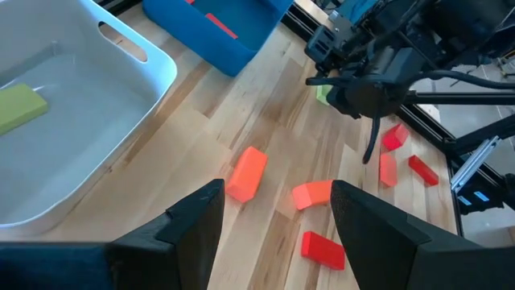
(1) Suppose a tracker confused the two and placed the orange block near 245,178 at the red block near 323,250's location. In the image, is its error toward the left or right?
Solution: right
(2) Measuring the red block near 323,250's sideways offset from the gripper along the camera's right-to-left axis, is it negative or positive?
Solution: negative
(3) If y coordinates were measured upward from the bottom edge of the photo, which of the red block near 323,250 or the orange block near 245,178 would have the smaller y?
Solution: the red block
